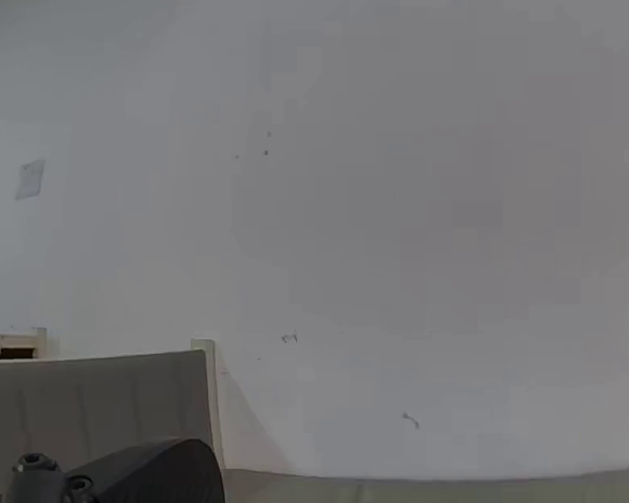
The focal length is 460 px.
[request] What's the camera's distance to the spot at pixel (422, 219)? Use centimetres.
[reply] 117.1 cm
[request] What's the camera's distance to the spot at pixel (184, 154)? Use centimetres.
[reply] 152.8 cm
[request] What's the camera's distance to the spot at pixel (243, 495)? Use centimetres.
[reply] 106.9 cm
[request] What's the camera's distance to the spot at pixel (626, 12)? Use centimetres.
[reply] 99.0 cm
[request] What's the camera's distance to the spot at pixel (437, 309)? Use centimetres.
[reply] 112.7 cm
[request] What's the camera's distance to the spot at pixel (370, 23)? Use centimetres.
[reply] 131.8 cm
